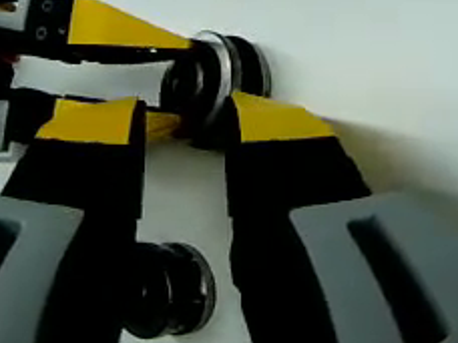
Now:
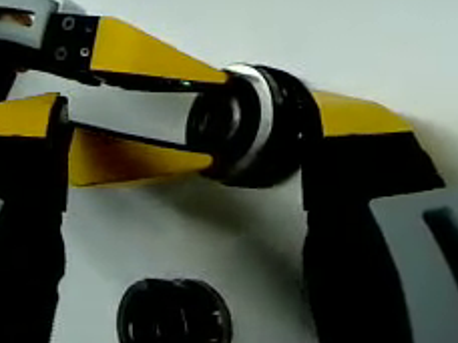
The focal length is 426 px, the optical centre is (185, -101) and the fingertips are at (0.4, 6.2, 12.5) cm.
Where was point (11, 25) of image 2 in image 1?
out of view
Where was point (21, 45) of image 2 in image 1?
[7, 29]
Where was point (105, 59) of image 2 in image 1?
[80, 34]
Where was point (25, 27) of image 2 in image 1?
[9, 13]
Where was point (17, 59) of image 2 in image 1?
[7, 41]
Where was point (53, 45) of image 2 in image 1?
[34, 26]
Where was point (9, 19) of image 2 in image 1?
out of view
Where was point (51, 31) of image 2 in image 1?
[32, 14]
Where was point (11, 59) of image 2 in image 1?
[2, 42]
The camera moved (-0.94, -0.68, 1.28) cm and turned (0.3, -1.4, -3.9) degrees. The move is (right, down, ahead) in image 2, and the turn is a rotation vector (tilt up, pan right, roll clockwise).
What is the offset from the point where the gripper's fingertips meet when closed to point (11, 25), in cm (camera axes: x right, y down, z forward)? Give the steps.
Same point in image 1: out of view, so can't triangulate
Estimated depth ≈ 15.1 cm
Right of the camera ≈ -6.8 cm
Down from the camera ≈ 4.9 cm
Offset = (right, down, depth) − fingertips = (-6.8, 4.9, 15.1) − (0.4, 6.2, 12.5) = (-7.2, -1.3, 2.6) cm
Between the fingers? no
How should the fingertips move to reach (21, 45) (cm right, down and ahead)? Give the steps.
Same point in image 1: (7, 29)
Lens distortion: too large to triangulate
Estimated depth ≈ 14.5 cm
Right of the camera ≈ -6.2 cm
Down from the camera ≈ 5.5 cm
Offset = (right, down, depth) − fingertips = (-6.2, 5.5, 14.5) − (0.4, 6.2, 12.5) = (-6.6, -0.7, 2.0) cm
Between the fingers? no
